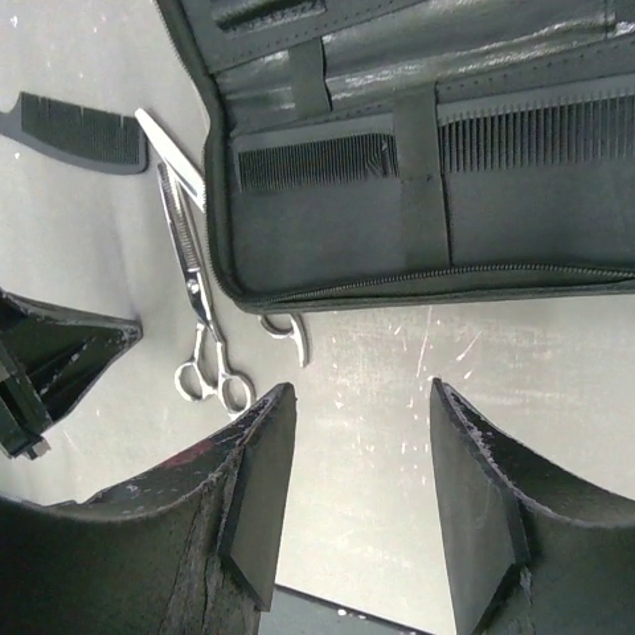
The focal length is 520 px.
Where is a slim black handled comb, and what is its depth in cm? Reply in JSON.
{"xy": [86, 138], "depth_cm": 31.5}
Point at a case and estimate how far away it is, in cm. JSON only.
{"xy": [409, 151], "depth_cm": 21.6}
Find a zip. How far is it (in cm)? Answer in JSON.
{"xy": [611, 274], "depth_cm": 18.2}
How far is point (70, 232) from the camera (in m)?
0.343
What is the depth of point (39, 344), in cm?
26.6
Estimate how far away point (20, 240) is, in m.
0.369
